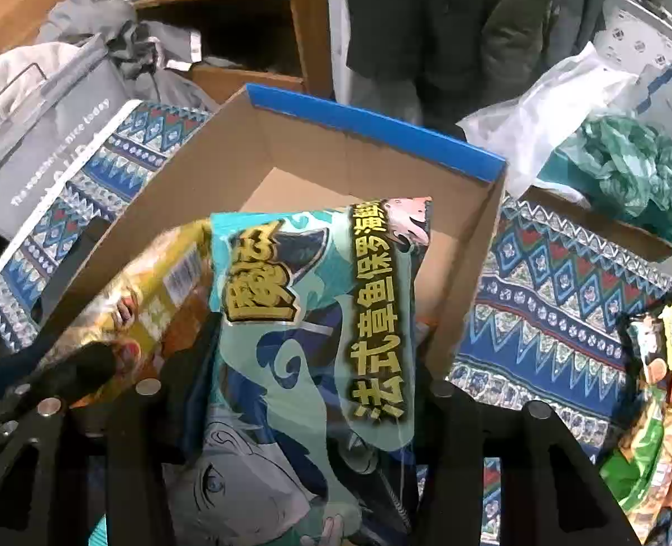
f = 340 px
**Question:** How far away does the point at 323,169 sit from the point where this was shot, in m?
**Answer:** ~0.311 m.

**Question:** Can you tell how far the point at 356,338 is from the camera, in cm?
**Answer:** ~9.0 cm.

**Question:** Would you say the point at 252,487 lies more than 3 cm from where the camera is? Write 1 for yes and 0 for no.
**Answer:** 1

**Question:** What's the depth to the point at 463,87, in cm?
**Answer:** ~43.5 cm.

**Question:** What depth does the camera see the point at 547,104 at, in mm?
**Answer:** ~340 mm.

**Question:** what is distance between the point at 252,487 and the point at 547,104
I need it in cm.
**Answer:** ~47.5 cm.

